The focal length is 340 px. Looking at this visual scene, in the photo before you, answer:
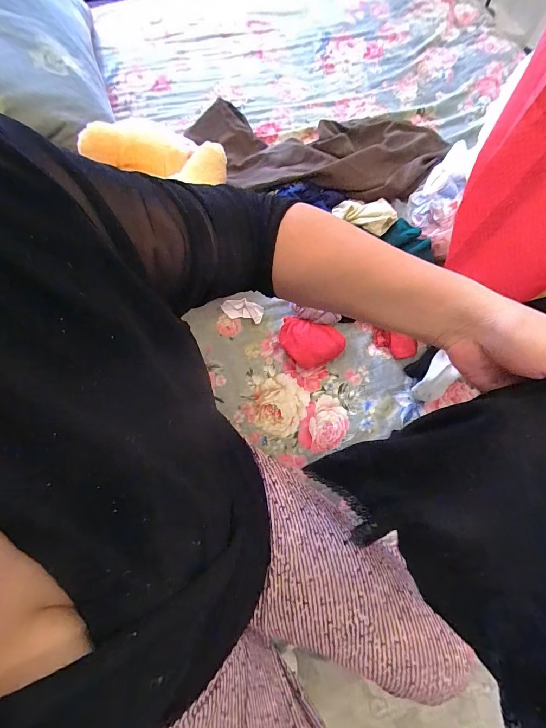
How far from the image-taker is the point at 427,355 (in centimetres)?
57.2

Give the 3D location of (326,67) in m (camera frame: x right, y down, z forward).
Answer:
(0.141, -0.787, 0.941)

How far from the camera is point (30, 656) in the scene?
16.3 centimetres

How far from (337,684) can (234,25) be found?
181.8 centimetres

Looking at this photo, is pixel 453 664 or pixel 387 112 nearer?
pixel 453 664

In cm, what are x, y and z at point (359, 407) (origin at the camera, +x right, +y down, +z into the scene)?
(14.3, 7.4, 56.0)

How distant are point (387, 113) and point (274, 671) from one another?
3.726 feet

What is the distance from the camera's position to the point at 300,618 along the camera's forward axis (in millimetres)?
404

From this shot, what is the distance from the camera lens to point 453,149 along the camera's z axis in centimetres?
60.9

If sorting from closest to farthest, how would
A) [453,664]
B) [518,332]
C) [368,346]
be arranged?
[518,332] < [453,664] < [368,346]

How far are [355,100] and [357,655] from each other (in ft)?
3.64

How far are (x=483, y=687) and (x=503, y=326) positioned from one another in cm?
100.6

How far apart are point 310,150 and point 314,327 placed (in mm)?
384

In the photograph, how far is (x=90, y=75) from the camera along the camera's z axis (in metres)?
0.84

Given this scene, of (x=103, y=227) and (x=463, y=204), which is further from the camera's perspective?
(x=463, y=204)

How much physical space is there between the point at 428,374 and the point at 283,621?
0.41 metres

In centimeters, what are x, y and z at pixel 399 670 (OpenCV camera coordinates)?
(15.1, 36.6, 39.3)

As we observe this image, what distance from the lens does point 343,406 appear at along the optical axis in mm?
564

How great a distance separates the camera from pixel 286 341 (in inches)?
22.72

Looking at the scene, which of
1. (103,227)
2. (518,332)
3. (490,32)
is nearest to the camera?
(103,227)

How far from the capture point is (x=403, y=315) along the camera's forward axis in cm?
29.1

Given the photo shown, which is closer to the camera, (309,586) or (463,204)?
(309,586)

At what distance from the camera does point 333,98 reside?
2.875 feet
